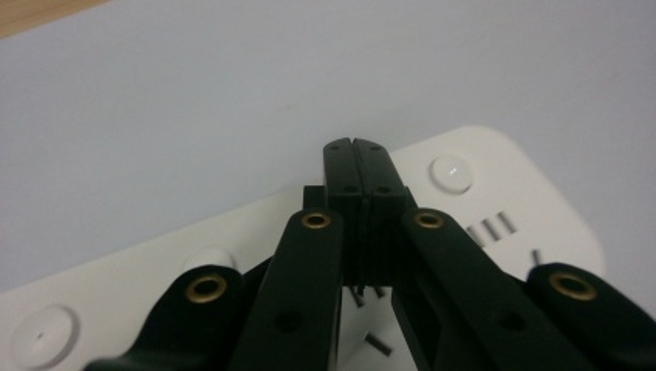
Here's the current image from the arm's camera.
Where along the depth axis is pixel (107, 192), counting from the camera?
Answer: Roughly 14.4cm.
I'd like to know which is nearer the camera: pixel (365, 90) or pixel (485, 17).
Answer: Pixel (365, 90) is in front.
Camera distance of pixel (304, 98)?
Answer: 17.9cm, roughly.
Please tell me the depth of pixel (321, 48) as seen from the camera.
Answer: Somewhere near 20.1cm.
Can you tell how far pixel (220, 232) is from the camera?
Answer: Approximately 10.2cm.
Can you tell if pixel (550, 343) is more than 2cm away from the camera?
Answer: Yes.
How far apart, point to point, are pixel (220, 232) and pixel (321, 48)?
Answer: I'd say 14.1cm.
